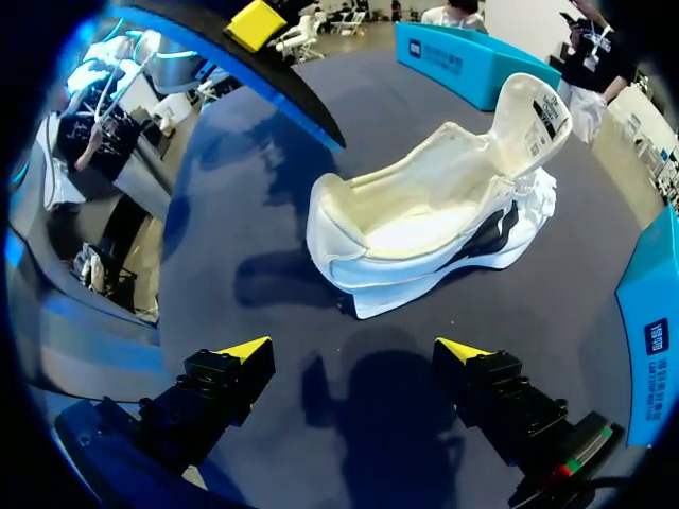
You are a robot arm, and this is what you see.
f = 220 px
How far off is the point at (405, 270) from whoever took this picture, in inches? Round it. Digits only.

5

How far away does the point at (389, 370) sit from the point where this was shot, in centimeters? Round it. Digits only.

18

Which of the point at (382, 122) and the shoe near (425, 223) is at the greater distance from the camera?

point at (382, 122)

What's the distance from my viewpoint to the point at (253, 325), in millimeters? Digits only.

209

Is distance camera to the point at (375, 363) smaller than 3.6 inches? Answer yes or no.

No

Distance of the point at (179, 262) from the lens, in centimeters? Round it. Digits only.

26

